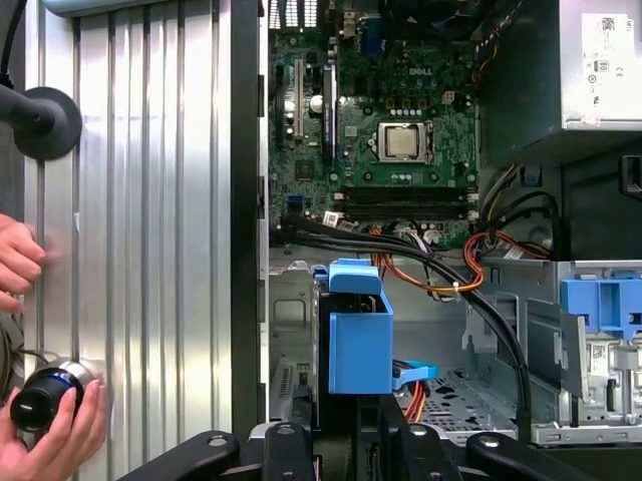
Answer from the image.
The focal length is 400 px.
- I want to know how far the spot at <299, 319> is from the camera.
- Somewhere near 458 millimeters.
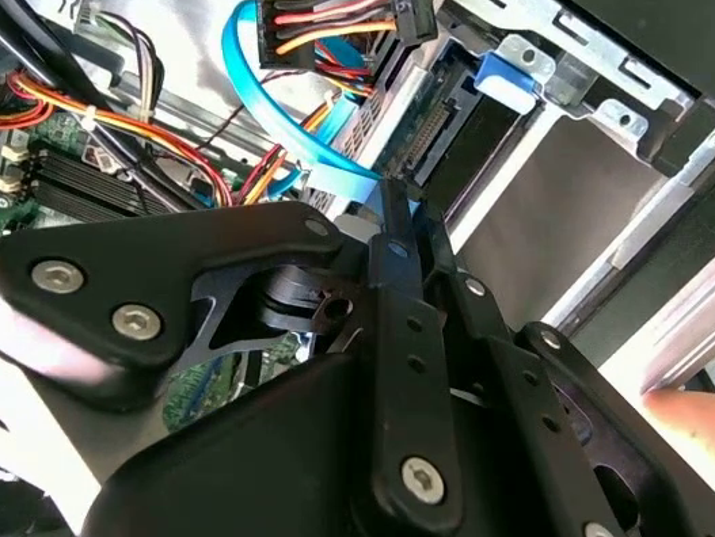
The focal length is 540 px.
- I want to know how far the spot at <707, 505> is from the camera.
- Somewhere near 84 millimeters.
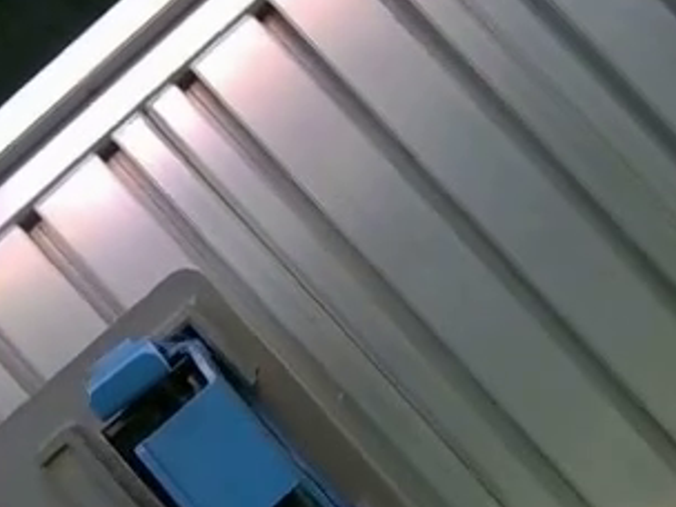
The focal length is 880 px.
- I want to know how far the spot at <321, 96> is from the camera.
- Somewhere near 338 millimeters.
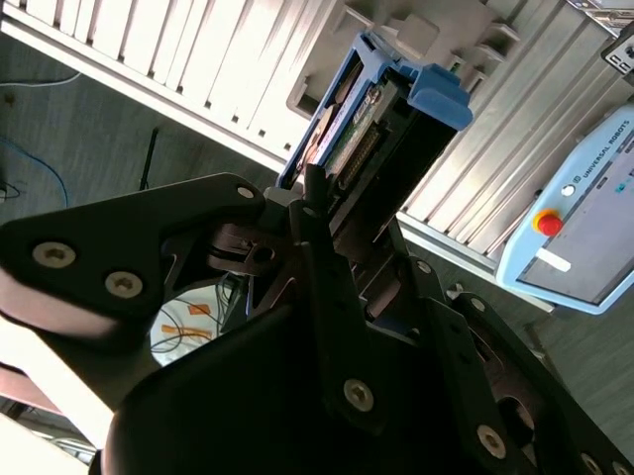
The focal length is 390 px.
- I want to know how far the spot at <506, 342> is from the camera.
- Somewhere near 108 millimeters.
